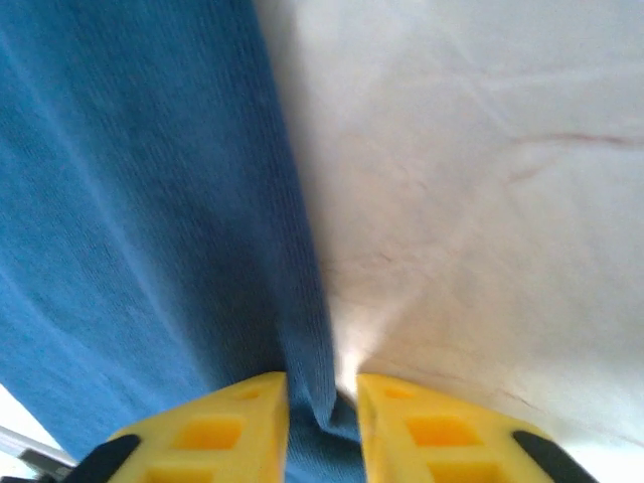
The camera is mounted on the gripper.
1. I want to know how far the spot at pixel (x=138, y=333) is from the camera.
117mm
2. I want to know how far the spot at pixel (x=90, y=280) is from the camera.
112mm
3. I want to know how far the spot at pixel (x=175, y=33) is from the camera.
60mm
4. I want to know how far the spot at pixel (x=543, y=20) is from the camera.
42mm
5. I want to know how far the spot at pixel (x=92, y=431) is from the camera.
186mm
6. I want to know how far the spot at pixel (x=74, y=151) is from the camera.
83mm
